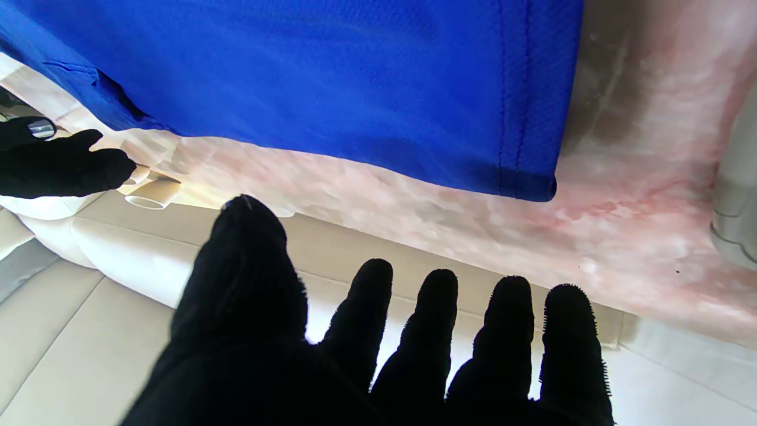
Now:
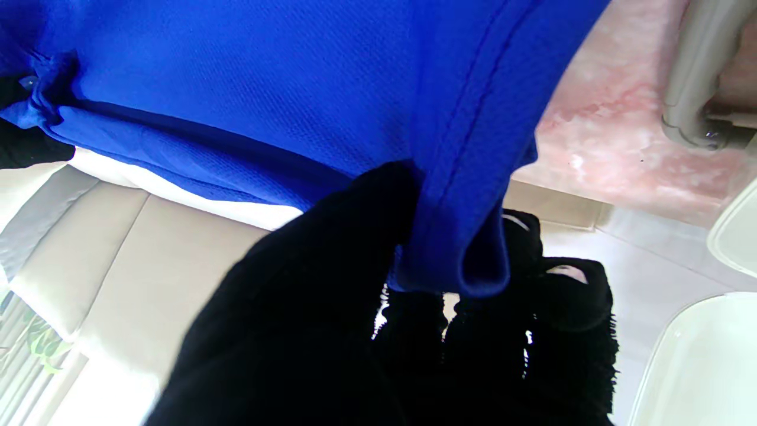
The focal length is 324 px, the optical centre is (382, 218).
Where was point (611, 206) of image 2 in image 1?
[635, 317]
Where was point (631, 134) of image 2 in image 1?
[662, 240]
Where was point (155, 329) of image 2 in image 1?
out of view
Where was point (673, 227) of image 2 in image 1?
[723, 350]
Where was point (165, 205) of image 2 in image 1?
[117, 289]
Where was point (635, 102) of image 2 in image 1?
[666, 203]
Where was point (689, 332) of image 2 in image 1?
out of view
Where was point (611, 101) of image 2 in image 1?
[632, 200]
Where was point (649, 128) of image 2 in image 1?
[687, 235]
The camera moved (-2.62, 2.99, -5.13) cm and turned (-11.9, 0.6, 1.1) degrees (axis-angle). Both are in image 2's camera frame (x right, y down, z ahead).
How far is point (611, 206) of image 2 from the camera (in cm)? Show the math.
In image 1: (635, 317)
Lens distortion: small
With the camera's turn undone = (635, 317) rotated by (11.9, -0.6, -1.1) degrees = (621, 242)
Disparity in y = 242 - 206 = 36 px
Pixels from centre = 242 - 218 = 24 px
Depth = (focal length * move down - pixels from centre * move ahead) / disparity = (324 * 2.99 - 24 * (-5.13)) / 36 = (968.76 - (-123.12)) / 36 = 1091.88 / 36 = 30.3 cm
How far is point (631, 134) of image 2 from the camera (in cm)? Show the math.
In image 1: (662, 240)
Lens distortion: small
With the camera's turn undone = (662, 240) rotated by (11.9, -0.6, -1.1) degrees = (658, 167)
Disparity in y = 167 - 134 = 33 px
Pixels from centre = 167 - 218 = -51 px
Depth = (focal length * move down - pixels from centre * move ahead) / disparity = (324 * 2.99 - (-51) * (-5.13)) / 33 = (968.76 - 261.63) / 33 = 707.13 / 33 = 21.4 cm
